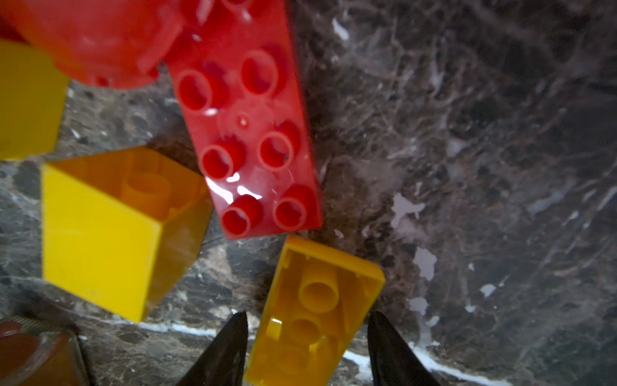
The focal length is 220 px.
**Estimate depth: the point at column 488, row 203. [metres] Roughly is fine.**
0.08 metres

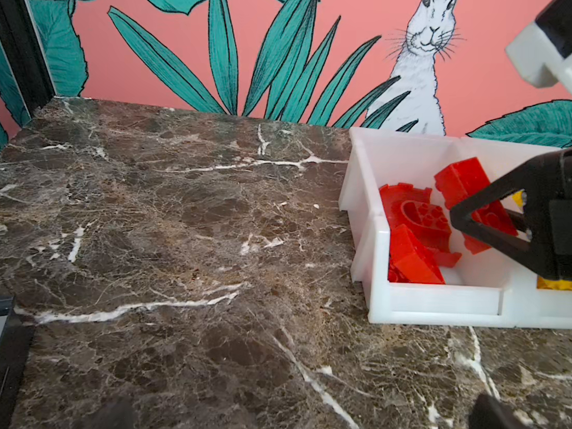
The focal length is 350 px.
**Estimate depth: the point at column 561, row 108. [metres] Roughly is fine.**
0.54 metres

